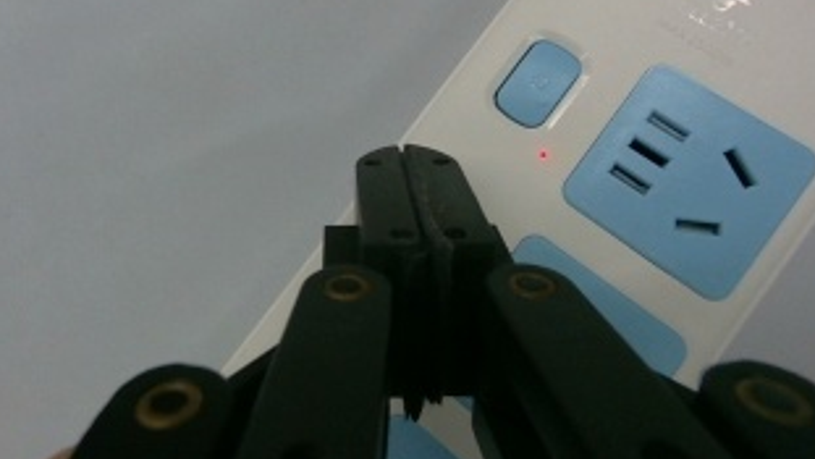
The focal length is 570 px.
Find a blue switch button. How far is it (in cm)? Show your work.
Pixel: (538, 82)
Opposite edges: (511, 119), (563, 50)
Size in the image = √((563 - 511)² + (119 - 50)²) = 86 px
Actual size ≈ 1.8 cm
Distance from the camera = focal length × actual size / size in the image = 570 × 1.8 / 86 = 11.9 cm
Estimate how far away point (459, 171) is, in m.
0.102
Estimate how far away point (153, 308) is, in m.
0.149
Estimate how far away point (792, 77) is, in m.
0.107
